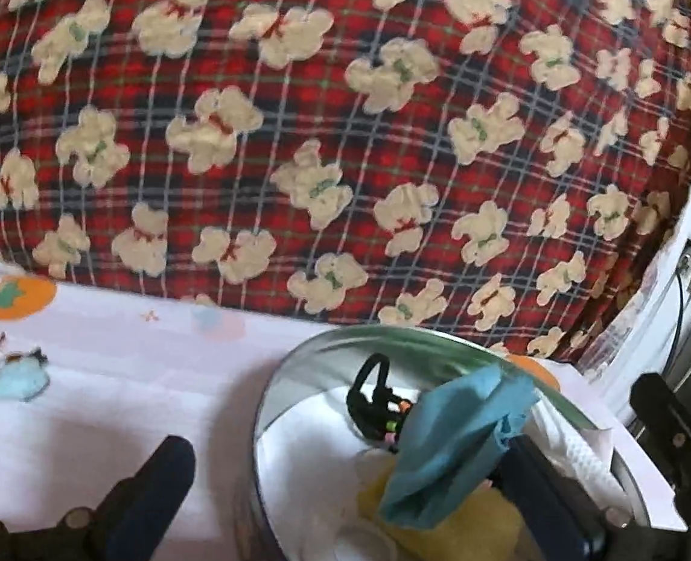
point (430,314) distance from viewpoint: 41.8 cm.
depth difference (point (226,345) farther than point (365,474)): 9.9 cm.
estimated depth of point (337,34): 24.7 cm.
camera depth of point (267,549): 10.0 cm.
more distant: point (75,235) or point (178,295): Point (178,295).
